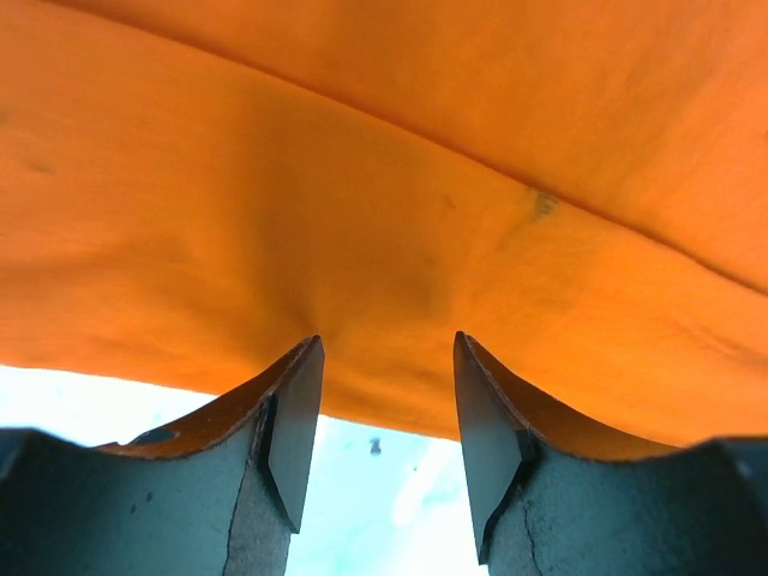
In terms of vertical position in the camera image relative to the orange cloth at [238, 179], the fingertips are further down.
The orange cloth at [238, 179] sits 3 inches from the gripper's fingertips.
